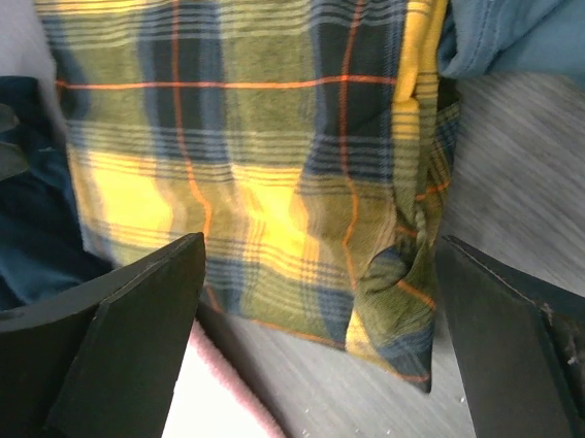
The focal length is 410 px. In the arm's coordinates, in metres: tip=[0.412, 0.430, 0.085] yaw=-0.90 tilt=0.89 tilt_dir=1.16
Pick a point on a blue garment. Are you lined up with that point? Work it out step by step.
Blue garment: pixel (557, 15)
Going straight down, the gripper lands at: (344, 233)
Gap right in the picture ≈ 0.073 m
Gap up in the picture ≈ 0.080 m
Picture right, in the arm's axes = (cos(yaw), sin(yaw)) = (cos(-0.90), sin(-0.90)) = (0.622, -0.783)
Picture up, in the arm's axes = (-sin(yaw), cos(yaw)) = (0.783, 0.622)
Move = gap right × picture right + gap up × picture up = 0.073 × (0.622, -0.783) + 0.080 × (0.783, 0.622) = (0.108, -0.007) m
Target = tip + move = (0.412, 0.430) + (0.108, -0.007) = (0.520, 0.423) m
Distance to move = √(0.108² + (-0.007)²) = 0.108 m
Lined up (within 0.02 m)? 0.108 ≥ 0.02, so no
